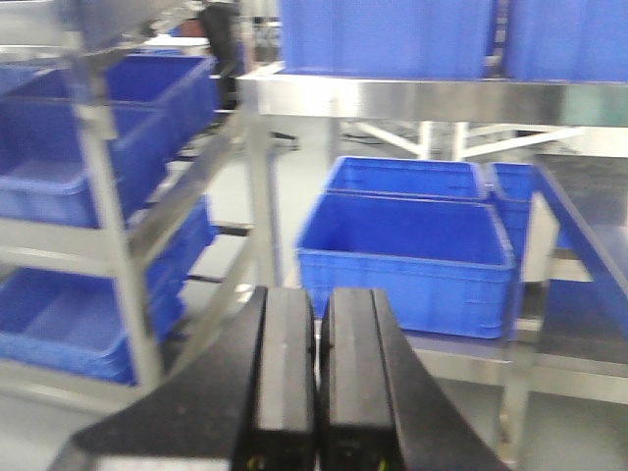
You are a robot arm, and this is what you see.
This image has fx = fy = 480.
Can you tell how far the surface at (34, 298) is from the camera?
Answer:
The camera is 1290 millimeters from the surface at (34, 298).
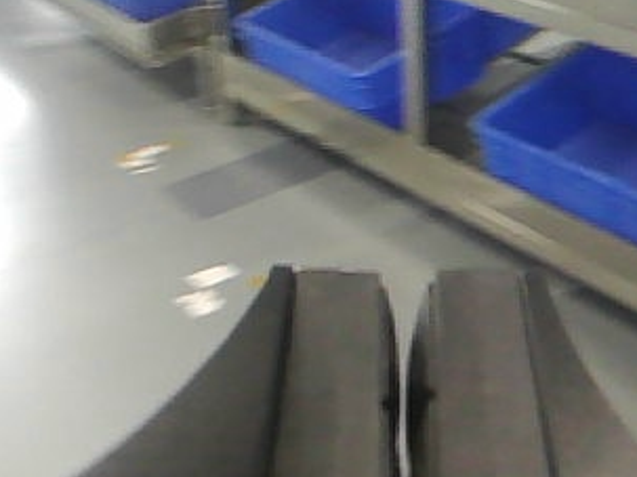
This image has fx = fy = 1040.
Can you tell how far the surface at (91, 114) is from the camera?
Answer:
The camera is 2424 millimeters from the surface at (91, 114).
